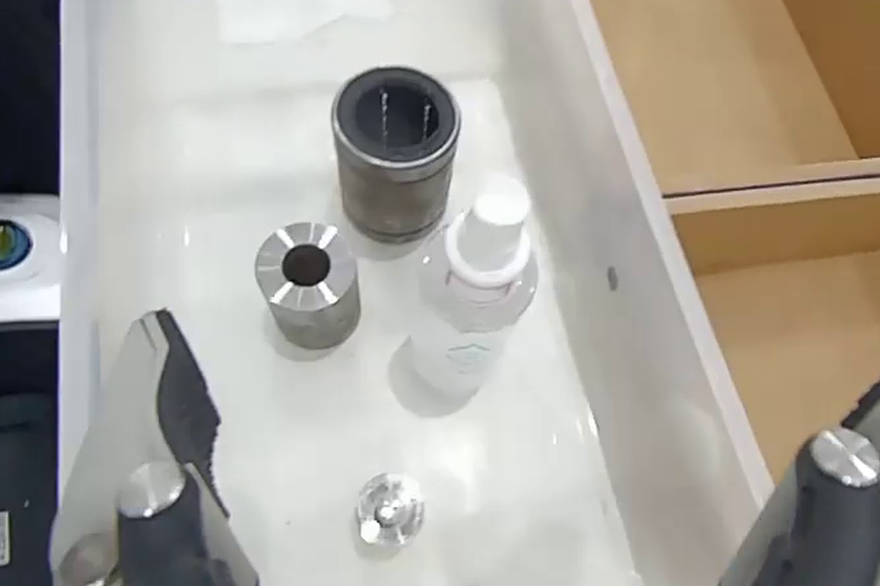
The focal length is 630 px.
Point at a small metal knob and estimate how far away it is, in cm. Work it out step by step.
Position in the image: (390, 509)
Edges: (380, 550), (400, 473)
Size in the image = sqrt((400 - 380)^2 + (550 - 473)^2) = 80 px
True size ≈ 3.2 cm
Distance = focal length * true size / size in the image = 630 * 3.2 / 80 = 25.2 cm
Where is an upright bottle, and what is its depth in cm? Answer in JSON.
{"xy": [476, 306], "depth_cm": 19.6}
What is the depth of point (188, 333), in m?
0.271
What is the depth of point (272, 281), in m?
0.236
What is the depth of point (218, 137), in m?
0.312
